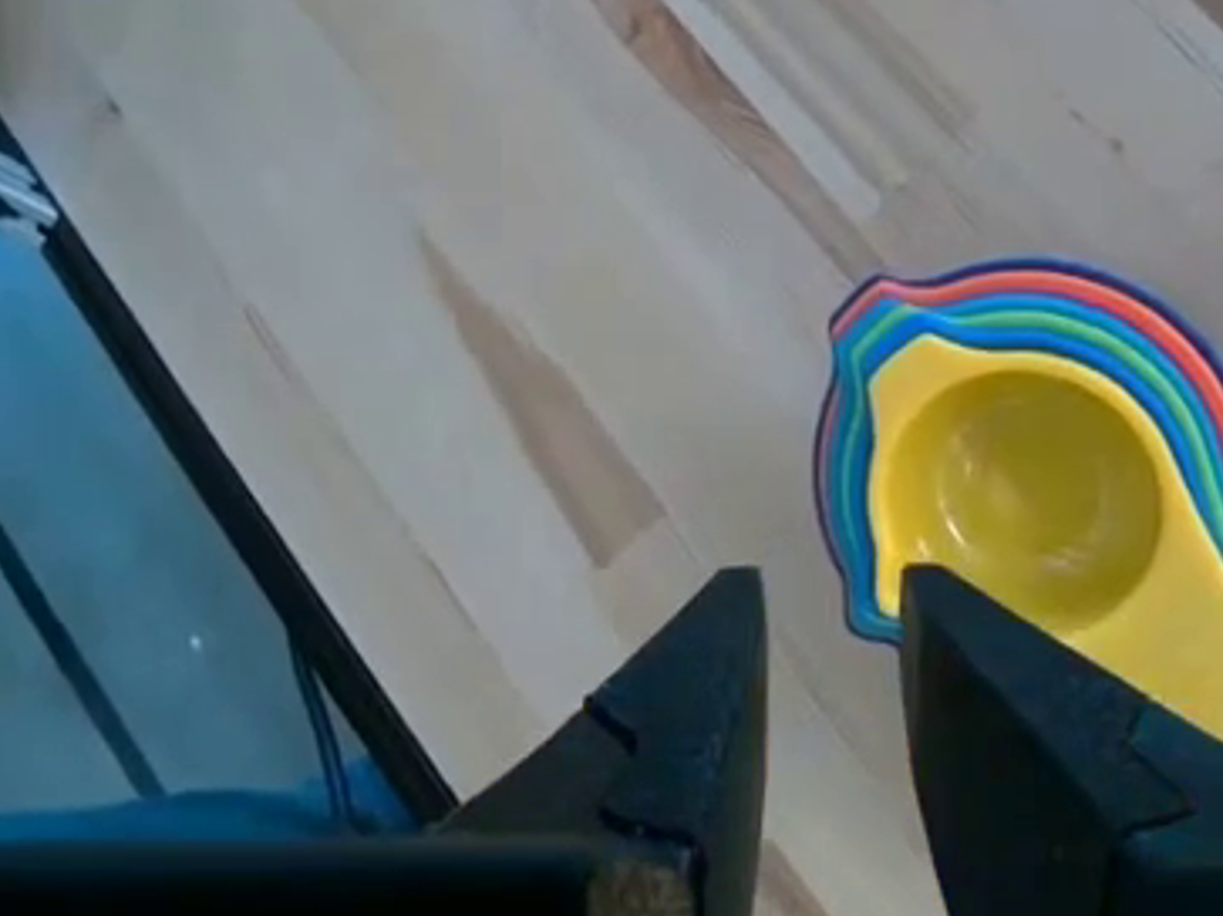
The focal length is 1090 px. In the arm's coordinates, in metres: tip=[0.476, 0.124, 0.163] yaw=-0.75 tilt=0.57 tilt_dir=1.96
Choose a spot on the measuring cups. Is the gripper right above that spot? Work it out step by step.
Measuring cups: pixel (1039, 489)
Where the gripper would land: (1074, 466)
Gap right in the image ≈ -0.006 m
Gap up in the image ≈ -0.005 m
Image right, in the arm's axes = (cos(yaw), sin(yaw)) = (cos(-0.75), sin(-0.75)) = (0.732, -0.682)
Image up, in the arm's axes = (-sin(yaw), cos(yaw)) = (0.682, 0.732)
Move = gap right · image right + gap up · image up = -0.006 · (0.732, -0.682) + (-0.005) · (0.682, 0.732) = (-0.008, 0.000) m
Target = tip + move = (0.476, 0.124) + (-0.008, 0.000) = (0.468, 0.124) m
Distance to move = √((-0.008)² + 0.000²) = 0.008 m
Lined up (within 0.02 m)? 0.008 < 0.02, so yes
